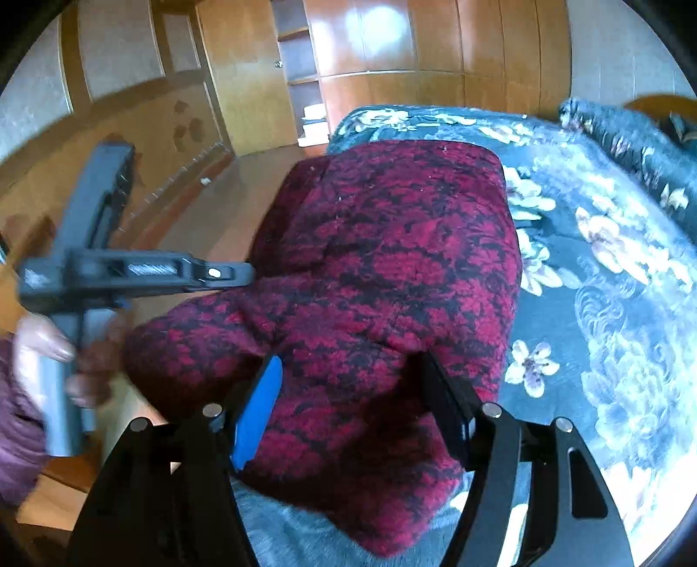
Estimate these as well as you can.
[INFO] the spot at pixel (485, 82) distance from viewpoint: 1364 millimeters.
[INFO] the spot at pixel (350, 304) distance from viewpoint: 127 millimeters.
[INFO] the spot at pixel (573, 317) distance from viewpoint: 200 millimeters.
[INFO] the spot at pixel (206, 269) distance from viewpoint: 148 millimeters.
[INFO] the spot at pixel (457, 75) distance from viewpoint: 1373 millimeters.
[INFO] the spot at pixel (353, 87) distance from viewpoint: 1539 millimeters.
